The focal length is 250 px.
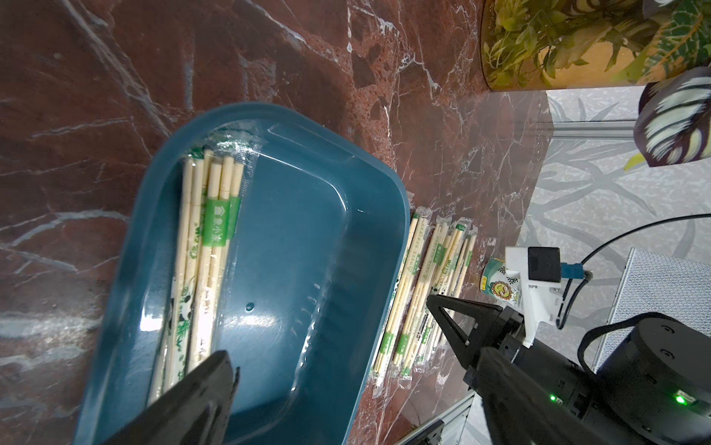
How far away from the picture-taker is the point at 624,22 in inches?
9.24

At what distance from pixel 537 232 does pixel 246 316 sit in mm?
770

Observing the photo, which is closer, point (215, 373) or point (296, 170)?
point (215, 373)

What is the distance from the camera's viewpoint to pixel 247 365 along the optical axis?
0.20m

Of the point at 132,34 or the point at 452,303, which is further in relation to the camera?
the point at 452,303

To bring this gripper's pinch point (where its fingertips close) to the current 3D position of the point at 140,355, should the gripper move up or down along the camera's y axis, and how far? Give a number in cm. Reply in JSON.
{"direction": "down", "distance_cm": 2.5}

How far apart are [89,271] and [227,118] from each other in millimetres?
112

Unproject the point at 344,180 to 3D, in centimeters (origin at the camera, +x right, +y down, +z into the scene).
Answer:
(-0.8, -3.1, 20.4)

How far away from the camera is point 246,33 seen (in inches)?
5.88

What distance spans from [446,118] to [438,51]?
2.74 inches

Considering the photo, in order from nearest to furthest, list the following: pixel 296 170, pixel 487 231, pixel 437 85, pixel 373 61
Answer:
pixel 296 170 < pixel 373 61 < pixel 437 85 < pixel 487 231

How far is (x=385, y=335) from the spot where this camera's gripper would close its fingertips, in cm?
25.4

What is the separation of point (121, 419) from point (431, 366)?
440 mm

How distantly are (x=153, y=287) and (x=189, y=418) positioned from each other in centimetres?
10.3

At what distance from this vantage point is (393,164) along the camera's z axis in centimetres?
26.4

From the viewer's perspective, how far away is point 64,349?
128mm

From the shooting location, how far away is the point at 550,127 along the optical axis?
62.6cm

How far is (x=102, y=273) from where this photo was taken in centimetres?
13.1

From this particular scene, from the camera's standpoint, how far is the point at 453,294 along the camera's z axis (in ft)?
1.45

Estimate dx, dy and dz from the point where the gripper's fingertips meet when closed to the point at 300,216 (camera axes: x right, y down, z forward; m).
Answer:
(-0.043, -0.054, 0.105)

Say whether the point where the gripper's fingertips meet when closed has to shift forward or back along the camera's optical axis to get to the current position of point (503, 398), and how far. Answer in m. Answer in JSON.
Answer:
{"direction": "back", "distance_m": 0.019}

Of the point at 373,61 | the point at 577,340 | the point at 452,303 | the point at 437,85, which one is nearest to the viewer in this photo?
the point at 373,61

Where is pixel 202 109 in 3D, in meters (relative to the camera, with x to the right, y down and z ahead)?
(-0.087, -0.060, 0.143)

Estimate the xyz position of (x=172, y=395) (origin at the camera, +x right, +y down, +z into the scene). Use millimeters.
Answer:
(-53, 48, 73)

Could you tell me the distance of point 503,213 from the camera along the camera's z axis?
20.87 inches

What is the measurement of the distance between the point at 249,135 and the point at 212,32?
0.174 ft

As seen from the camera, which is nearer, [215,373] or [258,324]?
[215,373]
